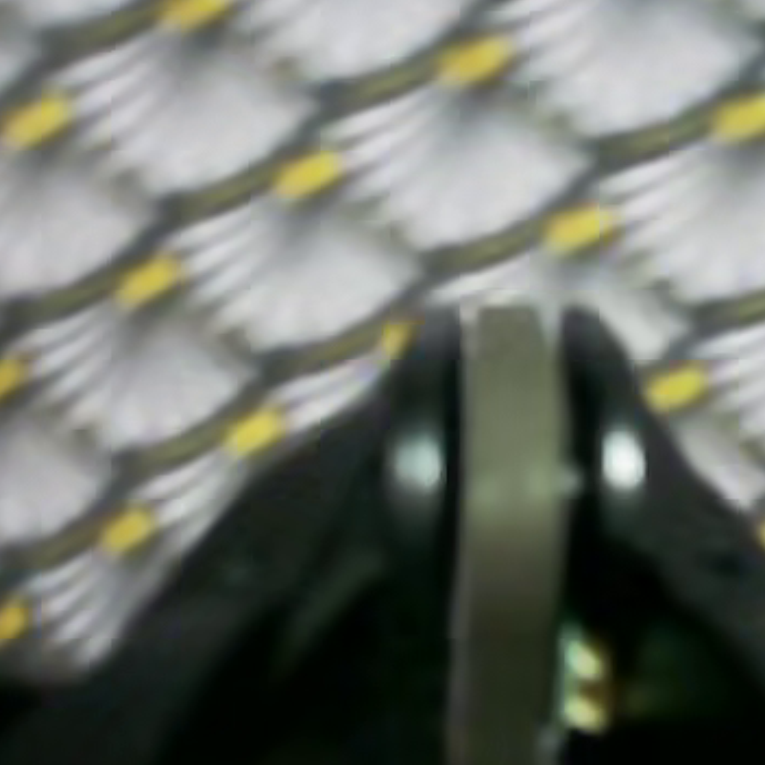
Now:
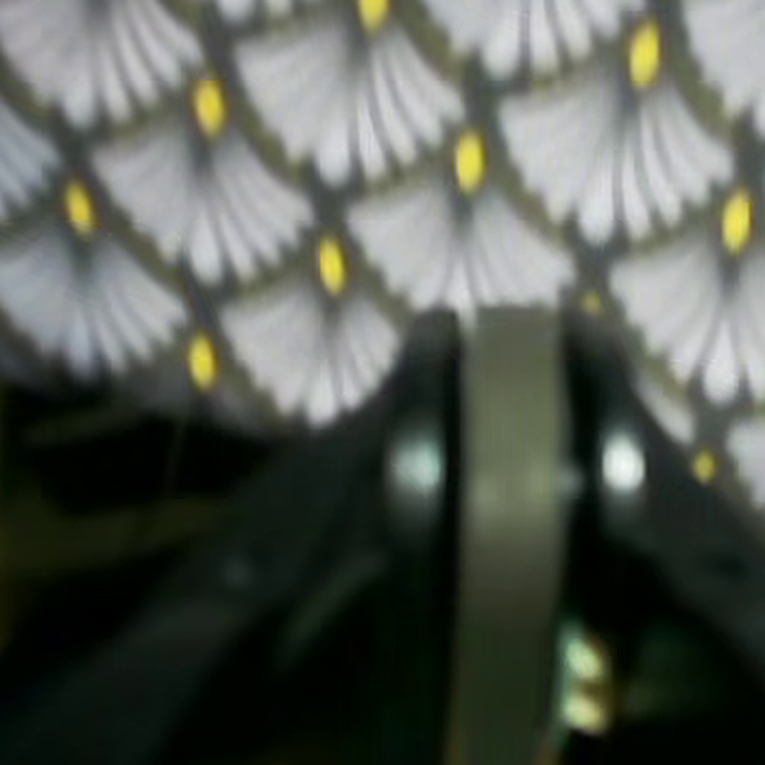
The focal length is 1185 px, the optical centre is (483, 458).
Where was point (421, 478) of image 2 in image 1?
on the gripper
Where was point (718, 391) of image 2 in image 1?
hidden
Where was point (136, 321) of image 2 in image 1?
out of view
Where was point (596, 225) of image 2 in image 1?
hidden
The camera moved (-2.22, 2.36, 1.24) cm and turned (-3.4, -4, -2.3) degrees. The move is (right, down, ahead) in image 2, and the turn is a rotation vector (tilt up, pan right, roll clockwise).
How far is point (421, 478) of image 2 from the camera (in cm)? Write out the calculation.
In image 1: it moves with the camera, so can't triangulate
Depth ≈ 9.6 cm
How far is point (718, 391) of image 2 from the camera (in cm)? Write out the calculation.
In image 1: hidden, so can't triangulate
Depth ≈ 17.4 cm
